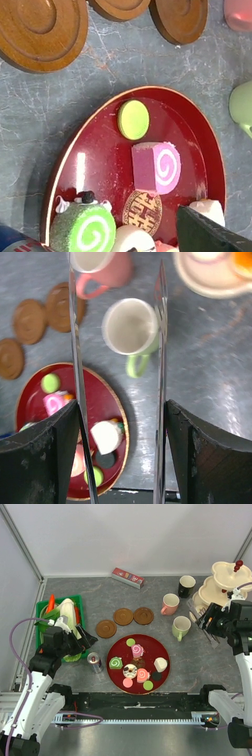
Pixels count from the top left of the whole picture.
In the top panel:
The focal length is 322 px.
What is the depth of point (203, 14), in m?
0.426
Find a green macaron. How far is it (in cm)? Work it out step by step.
Position in the image: (133, 119)
Edges: (133, 99), (133, 140)
Size in pixels = 140 − 99 = 41 px
Actual size ≈ 4.5 cm
Distance from the camera = focal length × actual size / size in pixels = 322 × 4.5 / 41 = 35.3 cm
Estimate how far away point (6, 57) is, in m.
0.268
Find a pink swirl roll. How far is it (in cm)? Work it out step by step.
Position in the image: (157, 167)
Edges: (155, 143), (157, 194)
Size in pixels = √((157 − 155)² + (194 − 143)²) = 51 px
Actual size ≈ 5.7 cm
Distance from the camera = focal length × actual size / size in pixels = 322 × 5.7 / 51 = 36.0 cm
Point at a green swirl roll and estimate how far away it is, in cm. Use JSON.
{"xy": [83, 230], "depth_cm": 29.5}
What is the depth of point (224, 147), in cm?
50.4
